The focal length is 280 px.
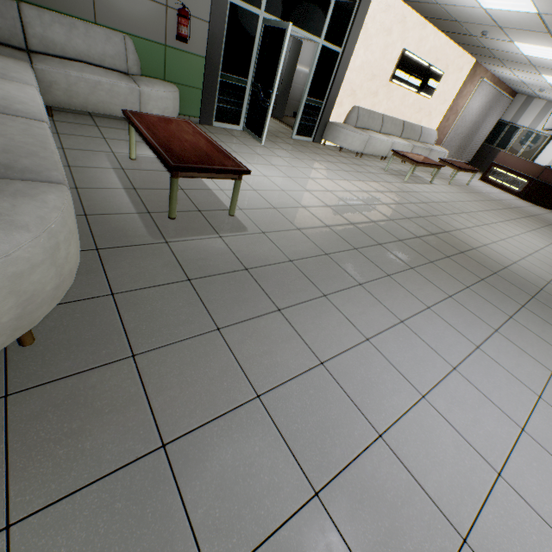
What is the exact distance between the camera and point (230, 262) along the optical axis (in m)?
2.36

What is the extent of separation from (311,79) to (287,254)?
589 centimetres

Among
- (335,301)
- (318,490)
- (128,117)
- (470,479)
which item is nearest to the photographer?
(318,490)

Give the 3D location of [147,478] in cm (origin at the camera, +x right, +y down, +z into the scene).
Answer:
(-51, 81, 111)

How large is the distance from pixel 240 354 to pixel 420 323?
1687 mm

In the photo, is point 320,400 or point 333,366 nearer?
point 320,400

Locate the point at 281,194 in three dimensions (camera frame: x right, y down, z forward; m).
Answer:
(0.08, -1.16, 3.93)

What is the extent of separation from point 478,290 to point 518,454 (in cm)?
208

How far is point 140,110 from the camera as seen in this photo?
4.27m

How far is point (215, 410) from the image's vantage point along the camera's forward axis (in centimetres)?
138

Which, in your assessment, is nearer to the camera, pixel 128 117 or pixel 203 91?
pixel 128 117

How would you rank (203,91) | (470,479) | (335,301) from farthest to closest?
(203,91) → (335,301) → (470,479)

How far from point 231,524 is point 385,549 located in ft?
2.14

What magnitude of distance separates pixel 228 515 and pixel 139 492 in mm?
356

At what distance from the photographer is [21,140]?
1.68m

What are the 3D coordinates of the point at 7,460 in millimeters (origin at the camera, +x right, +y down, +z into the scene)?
(-1007, 690, 1034)

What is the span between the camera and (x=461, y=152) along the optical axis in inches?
497

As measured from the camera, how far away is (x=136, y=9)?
4195mm

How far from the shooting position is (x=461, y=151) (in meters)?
12.5

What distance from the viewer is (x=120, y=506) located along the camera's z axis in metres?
1.02

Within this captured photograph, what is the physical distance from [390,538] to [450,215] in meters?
5.95

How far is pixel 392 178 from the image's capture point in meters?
6.84

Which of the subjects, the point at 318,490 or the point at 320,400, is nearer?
the point at 318,490
